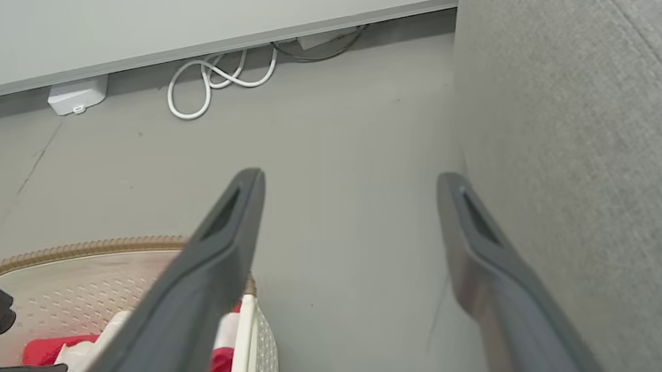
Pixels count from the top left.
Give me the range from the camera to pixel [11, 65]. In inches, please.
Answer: Close to 28.5in.
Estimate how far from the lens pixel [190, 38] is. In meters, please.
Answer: Approximately 0.692m.
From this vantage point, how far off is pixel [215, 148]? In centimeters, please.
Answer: It's about 66.1cm away.
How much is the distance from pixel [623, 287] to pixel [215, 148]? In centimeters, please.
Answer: Just about 59.3cm.
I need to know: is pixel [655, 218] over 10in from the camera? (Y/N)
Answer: N
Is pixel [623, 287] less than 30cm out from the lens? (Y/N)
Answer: Y
